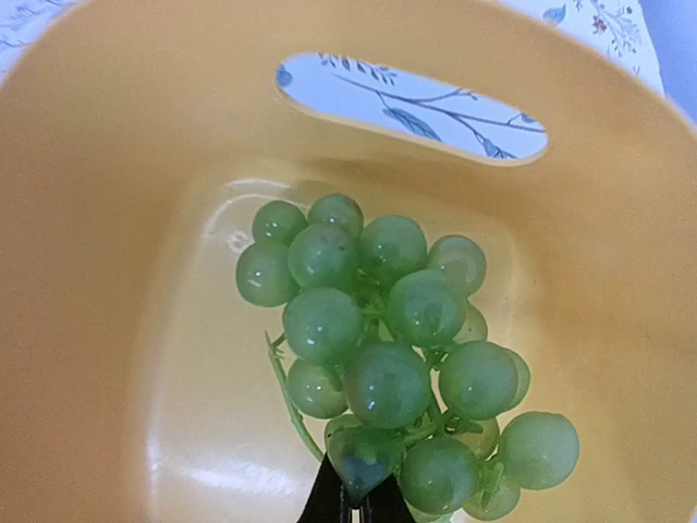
farther of the spot at pixel (340, 61) and the spot at pixel (581, 472):
The spot at pixel (340, 61)
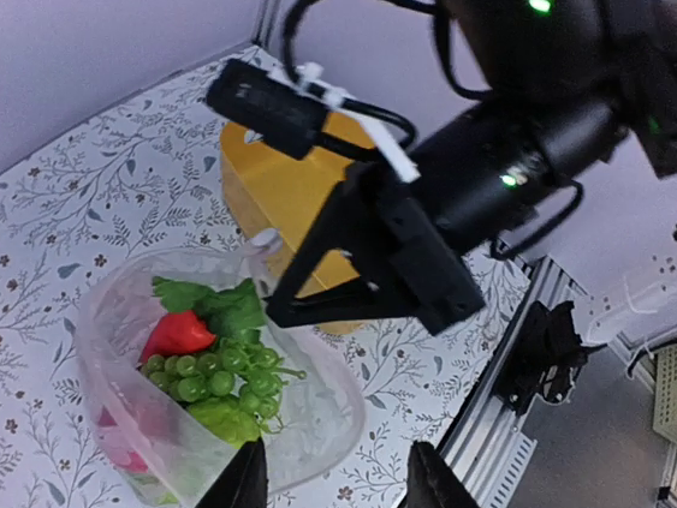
farther of the spot at pixel (420, 411) and the spot at pixel (438, 482):
The spot at pixel (420, 411)
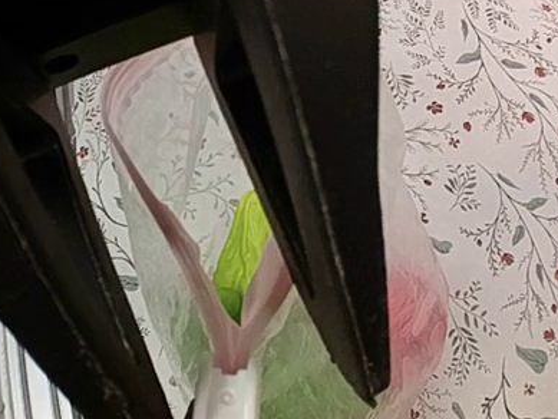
farther of the spot at pixel (26, 413) and the spot at pixel (99, 269):
The spot at pixel (26, 413)
